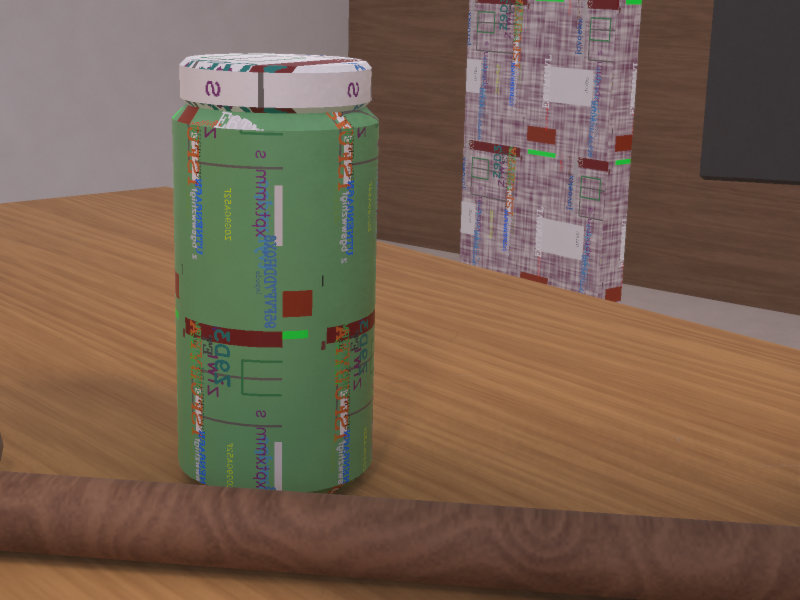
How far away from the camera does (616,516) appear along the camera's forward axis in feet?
1.256

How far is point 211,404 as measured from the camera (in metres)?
0.439

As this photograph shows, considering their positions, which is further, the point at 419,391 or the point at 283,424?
the point at 419,391

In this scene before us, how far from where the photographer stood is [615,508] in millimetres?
452

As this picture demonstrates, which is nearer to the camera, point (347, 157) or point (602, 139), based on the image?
point (347, 157)

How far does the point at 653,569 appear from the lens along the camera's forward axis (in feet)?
1.220

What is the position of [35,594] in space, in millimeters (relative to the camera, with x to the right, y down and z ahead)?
(-107, 87, 380)

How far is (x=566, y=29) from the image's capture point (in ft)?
6.251

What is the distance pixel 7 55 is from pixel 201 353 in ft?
9.213

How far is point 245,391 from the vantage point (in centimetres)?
43.3

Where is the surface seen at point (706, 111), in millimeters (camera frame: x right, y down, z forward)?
(66, -41, 279)

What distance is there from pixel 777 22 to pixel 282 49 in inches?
142.04

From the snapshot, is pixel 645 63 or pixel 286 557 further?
pixel 645 63

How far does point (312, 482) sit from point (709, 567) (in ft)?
0.462

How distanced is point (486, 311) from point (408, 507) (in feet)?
1.095

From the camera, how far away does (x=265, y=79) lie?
410mm

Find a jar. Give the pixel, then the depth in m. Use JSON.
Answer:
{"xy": [275, 270], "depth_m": 0.422}

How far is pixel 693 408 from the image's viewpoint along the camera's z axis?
1.837 ft
